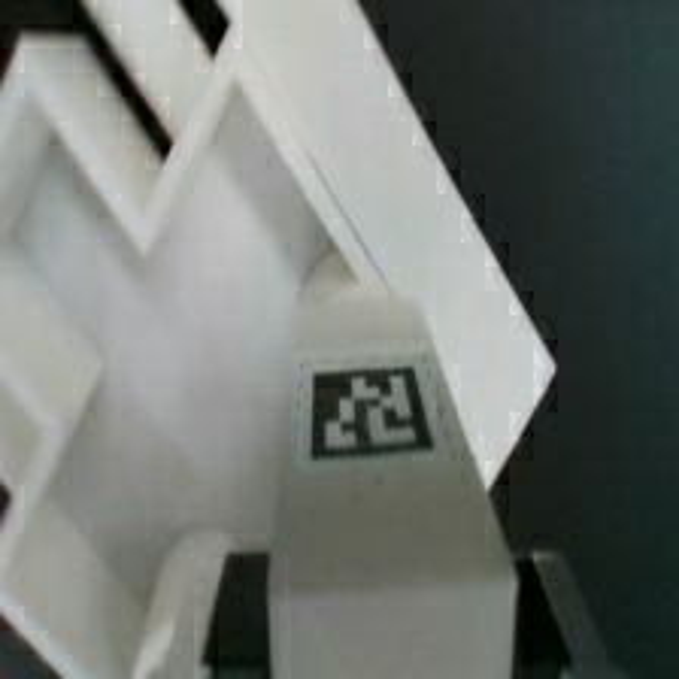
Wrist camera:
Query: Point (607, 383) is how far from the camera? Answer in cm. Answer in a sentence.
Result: The estimated depth of point (607, 383) from the camera is 15.9 centimeters.
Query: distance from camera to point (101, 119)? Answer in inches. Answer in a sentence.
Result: The distance from the camera to point (101, 119) is 4.6 inches.
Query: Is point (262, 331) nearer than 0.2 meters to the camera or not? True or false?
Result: True
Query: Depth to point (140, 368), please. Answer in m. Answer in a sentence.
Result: In this image, the depth of point (140, 368) is roughly 0.142 meters.
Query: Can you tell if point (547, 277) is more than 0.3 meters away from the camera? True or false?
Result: False
